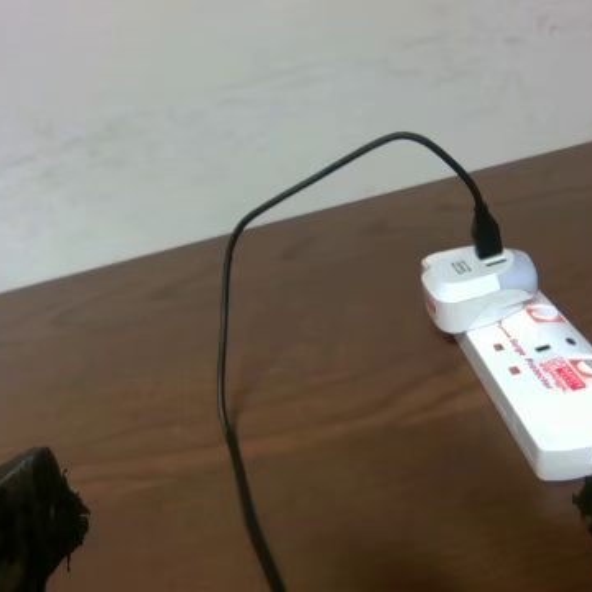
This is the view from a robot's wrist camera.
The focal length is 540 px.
Check the distance from my fingertips to the narrow white power strip seen at (564, 400).
22.5 centimetres
